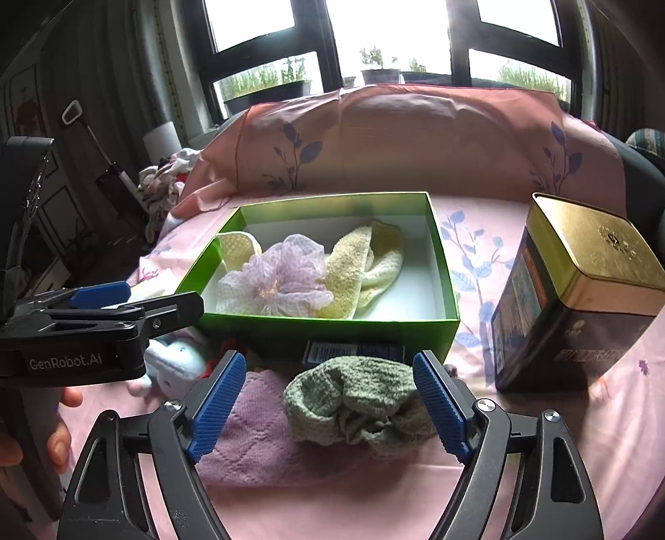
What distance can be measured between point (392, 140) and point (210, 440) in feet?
1.764

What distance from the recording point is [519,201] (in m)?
0.389

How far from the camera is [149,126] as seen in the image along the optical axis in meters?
0.877

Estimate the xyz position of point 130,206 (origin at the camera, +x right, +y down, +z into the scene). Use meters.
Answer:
(-1.030, -0.406, 0.983)

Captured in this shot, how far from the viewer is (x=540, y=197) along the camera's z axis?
135mm

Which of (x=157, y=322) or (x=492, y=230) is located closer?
(x=157, y=322)

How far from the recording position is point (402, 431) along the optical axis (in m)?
0.138

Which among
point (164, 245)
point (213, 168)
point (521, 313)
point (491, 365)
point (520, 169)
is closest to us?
point (521, 313)

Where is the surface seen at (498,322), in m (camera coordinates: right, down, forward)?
(0.163, 0.037, 0.209)

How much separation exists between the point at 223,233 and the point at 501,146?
0.529 meters

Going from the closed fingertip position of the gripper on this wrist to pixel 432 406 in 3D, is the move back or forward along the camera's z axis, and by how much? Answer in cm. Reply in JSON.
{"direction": "back", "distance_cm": 4.0}

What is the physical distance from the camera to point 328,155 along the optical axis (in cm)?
50.1

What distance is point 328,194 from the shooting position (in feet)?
1.657

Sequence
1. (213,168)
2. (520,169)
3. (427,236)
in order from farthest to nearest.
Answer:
(213,168), (520,169), (427,236)

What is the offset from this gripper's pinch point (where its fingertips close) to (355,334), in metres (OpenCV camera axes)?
(0.018, 0.000, 0.058)

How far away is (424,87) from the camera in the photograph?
0.417m

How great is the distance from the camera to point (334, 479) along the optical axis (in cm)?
15.6

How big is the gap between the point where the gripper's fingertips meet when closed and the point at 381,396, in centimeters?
4.7

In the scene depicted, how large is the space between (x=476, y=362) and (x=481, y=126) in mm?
457

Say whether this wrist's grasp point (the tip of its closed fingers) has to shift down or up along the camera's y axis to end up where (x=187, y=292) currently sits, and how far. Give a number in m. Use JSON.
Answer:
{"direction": "up", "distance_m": 0.032}

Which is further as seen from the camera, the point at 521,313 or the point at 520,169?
the point at 520,169

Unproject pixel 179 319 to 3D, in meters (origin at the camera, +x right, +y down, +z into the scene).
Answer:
(-0.076, 0.018, 0.113)

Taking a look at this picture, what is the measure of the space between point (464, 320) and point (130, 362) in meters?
0.275

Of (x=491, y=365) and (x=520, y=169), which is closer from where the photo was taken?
(x=491, y=365)

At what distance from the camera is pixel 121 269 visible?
50.93 inches

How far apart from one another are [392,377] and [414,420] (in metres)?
0.032

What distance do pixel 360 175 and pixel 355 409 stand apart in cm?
47.3
